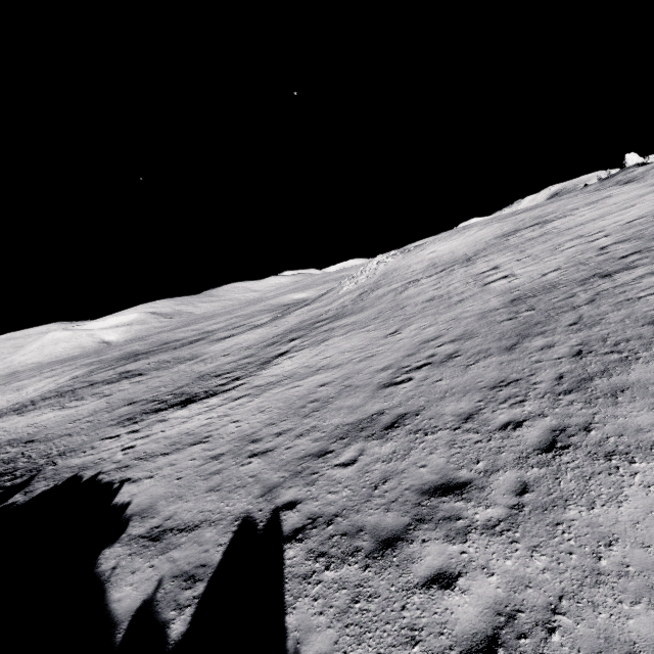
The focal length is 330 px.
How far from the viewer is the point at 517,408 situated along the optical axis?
8.42 meters

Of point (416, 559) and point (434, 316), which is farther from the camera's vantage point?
point (434, 316)

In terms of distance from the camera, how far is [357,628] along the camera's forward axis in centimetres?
499

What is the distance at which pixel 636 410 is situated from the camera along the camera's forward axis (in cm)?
686

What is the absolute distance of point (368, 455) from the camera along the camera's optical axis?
29.6 ft

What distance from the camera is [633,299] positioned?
11086mm

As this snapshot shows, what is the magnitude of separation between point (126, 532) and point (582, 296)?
17.7 metres

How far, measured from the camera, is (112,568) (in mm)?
8109

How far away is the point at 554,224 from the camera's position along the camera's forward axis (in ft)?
90.5

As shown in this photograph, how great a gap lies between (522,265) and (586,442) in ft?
53.9

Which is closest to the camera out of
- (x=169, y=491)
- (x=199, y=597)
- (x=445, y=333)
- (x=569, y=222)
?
(x=199, y=597)

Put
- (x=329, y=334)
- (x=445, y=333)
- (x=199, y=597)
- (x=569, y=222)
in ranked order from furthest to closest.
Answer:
(x=569, y=222) > (x=329, y=334) > (x=445, y=333) > (x=199, y=597)

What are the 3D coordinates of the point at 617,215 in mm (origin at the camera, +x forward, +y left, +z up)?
(21953, -19518, 7512)

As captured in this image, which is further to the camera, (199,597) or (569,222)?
(569,222)

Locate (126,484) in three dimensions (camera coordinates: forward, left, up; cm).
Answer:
(1243, 763, -600)

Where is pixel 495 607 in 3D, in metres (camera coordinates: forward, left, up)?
(4.63, -2.38, -3.97)

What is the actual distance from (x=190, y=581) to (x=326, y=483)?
3564 mm

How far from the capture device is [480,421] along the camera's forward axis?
8.50m

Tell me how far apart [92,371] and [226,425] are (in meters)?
71.8

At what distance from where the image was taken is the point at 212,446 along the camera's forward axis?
13.5 metres

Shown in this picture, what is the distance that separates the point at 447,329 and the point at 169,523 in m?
13.2

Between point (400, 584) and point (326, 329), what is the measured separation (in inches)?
850

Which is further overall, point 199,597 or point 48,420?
point 48,420
